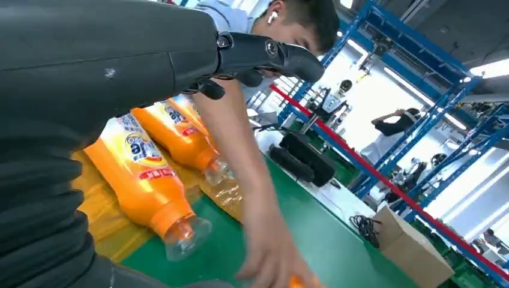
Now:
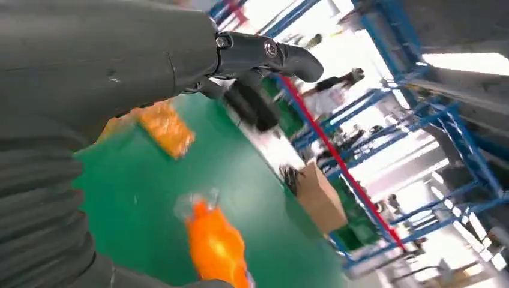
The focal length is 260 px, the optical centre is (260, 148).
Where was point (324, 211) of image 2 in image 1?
[419, 261]
